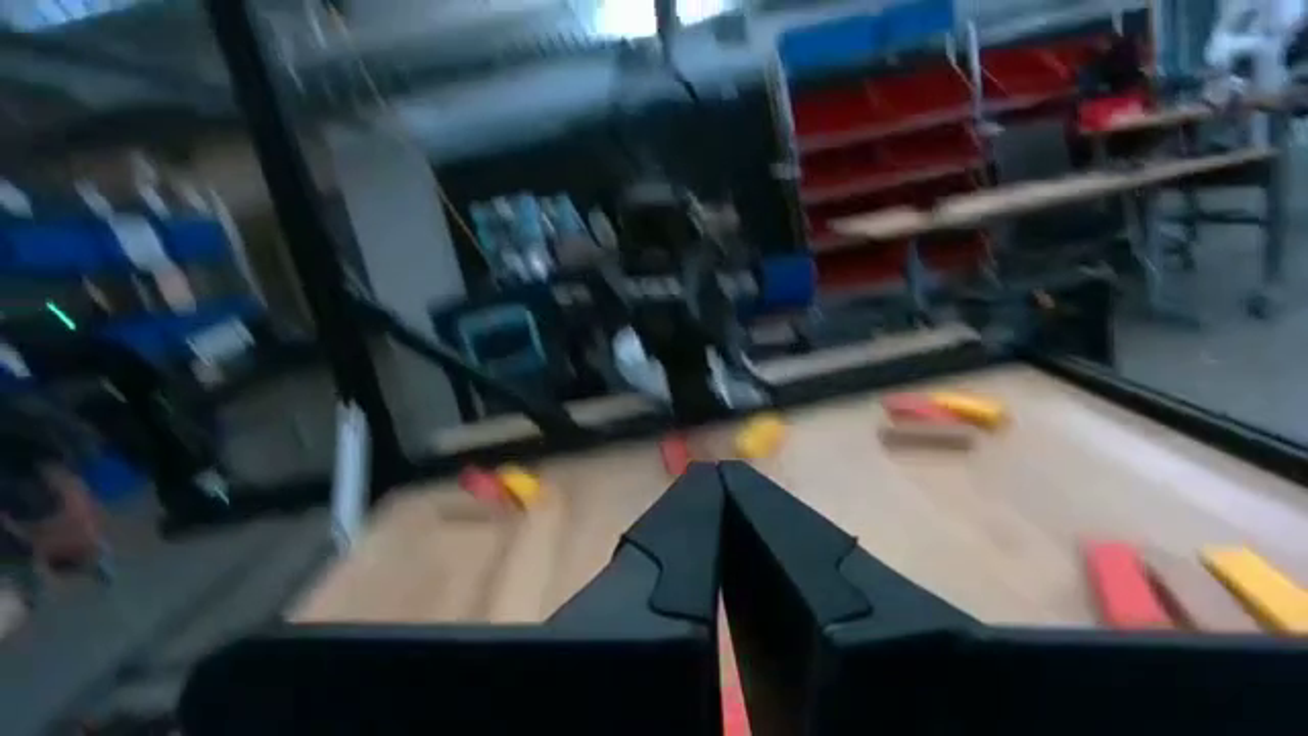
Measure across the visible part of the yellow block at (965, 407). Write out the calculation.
True span: about 7.1 cm
Edges: (930, 398), (1005, 417)
Span in the image = sqrt((1005 - 930)^2 + (417 - 398)^2) = 77 px
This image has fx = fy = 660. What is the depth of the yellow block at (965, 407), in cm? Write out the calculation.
Depth = focal length * true span / span in the image = 660 * 7.1 / 77 = 60.9 cm
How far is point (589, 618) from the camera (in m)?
0.06
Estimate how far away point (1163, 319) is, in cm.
312.4
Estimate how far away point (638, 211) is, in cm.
56.8
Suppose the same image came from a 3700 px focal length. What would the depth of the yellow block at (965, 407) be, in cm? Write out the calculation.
Depth = focal length * true span / span in the image = 3700 * 7.1 / 77 = 341.2 cm
